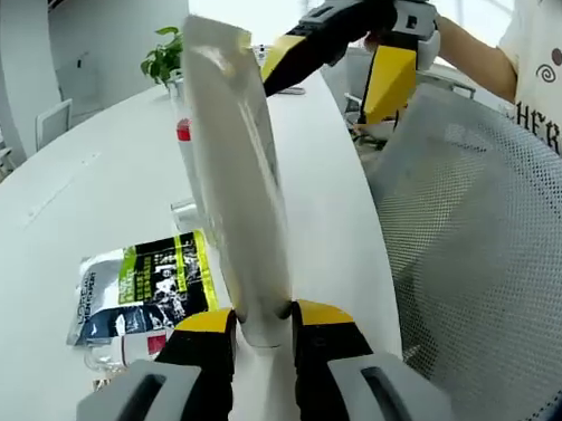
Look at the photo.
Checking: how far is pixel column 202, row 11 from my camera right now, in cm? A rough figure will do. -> 167 centimetres
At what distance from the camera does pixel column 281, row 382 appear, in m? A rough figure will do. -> 0.14 metres
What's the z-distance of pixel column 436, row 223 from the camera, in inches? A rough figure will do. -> 8 inches
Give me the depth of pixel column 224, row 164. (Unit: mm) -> 59 millimetres
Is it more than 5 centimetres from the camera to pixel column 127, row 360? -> yes
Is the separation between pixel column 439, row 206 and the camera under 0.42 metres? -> yes
